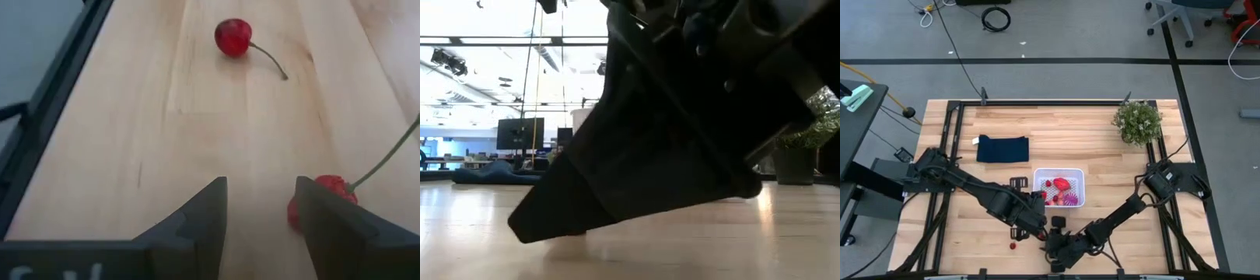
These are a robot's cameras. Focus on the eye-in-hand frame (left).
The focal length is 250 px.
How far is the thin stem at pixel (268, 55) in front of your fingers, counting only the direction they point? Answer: 3.2 in
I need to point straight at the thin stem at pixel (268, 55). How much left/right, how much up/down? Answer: right 0.3 in, then up 2.0 in
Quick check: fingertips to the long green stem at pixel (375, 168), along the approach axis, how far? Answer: 0.7 in
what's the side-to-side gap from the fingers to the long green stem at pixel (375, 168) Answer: right 2.2 in
